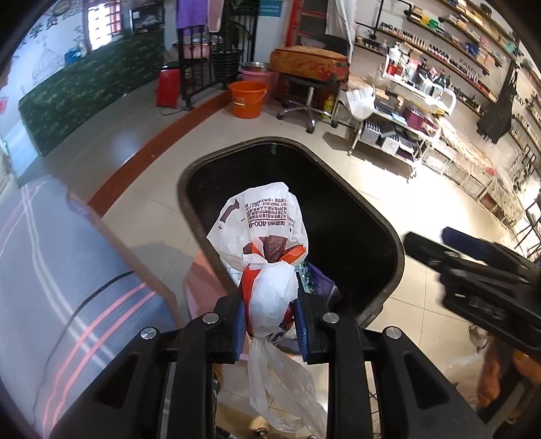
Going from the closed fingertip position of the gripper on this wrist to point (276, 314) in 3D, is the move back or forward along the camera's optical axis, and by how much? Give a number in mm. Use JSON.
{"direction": "back", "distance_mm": 43}

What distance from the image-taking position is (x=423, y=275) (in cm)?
84.8

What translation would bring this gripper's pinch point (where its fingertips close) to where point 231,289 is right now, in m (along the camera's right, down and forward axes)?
(-0.036, 0.020, 0.047)

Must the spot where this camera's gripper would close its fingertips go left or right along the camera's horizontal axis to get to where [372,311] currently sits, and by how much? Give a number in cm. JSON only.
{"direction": "right", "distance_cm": 9.6}

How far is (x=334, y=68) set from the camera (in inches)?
38.07

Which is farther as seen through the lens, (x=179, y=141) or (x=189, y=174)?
(x=179, y=141)

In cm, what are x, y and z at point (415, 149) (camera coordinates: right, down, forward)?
(99.9, -54.4, 111.1)

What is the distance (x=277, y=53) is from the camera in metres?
1.050

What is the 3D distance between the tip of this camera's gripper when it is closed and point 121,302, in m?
0.133

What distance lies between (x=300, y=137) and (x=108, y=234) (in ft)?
4.568

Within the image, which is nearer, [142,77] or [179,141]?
[179,141]

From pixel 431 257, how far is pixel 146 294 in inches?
9.62

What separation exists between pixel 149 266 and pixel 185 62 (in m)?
1.273

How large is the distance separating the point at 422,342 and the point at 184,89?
2005 millimetres

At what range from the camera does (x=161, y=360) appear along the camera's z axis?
0.179 ft

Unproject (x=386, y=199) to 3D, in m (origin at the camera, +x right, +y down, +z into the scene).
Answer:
(0.690, -0.171, 1.109)

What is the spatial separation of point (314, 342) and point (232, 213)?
79 mm

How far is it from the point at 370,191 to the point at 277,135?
0.727 metres

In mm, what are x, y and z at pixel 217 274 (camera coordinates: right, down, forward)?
(-50, 44, 184)

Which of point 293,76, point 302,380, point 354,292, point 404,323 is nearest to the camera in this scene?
point 302,380

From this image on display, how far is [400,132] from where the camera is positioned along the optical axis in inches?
44.24

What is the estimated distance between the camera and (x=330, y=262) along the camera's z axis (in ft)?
1.168

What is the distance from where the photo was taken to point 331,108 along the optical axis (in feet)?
4.948

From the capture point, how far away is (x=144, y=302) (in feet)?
0.531

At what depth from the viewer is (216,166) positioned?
11.43 inches

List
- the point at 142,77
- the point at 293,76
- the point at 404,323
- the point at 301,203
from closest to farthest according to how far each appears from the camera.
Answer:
1. the point at 301,203
2. the point at 404,323
3. the point at 293,76
4. the point at 142,77
